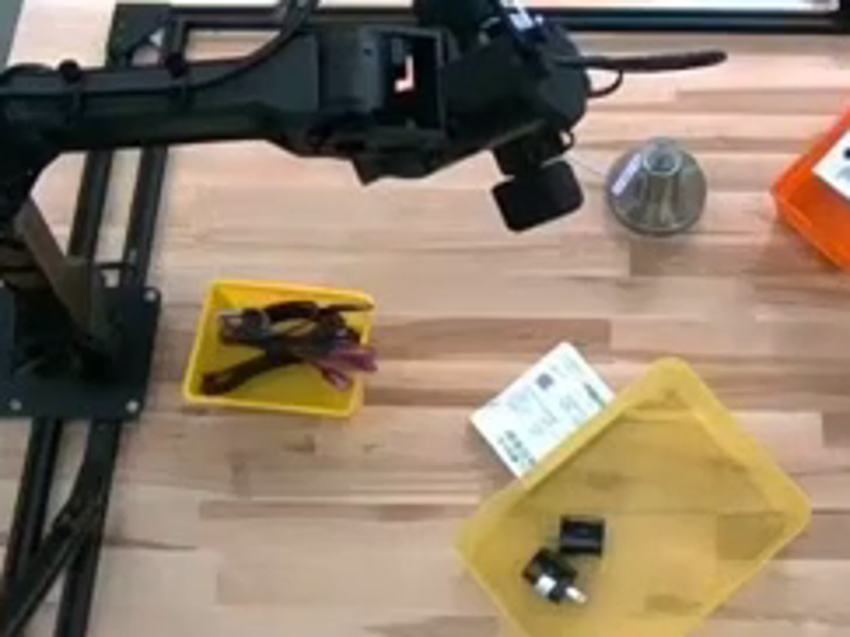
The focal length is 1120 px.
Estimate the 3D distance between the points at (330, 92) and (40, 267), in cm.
31.7
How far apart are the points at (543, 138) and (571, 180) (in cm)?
3.7
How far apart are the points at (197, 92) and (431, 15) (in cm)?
20.4
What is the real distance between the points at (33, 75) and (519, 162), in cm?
32.1
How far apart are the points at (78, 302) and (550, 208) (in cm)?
40.3
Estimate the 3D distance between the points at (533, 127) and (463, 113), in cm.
4.3
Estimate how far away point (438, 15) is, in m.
0.79
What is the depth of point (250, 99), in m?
0.64
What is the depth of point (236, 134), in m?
0.66
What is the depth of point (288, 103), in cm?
63.6
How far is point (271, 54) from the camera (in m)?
0.65
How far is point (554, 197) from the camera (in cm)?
79.2
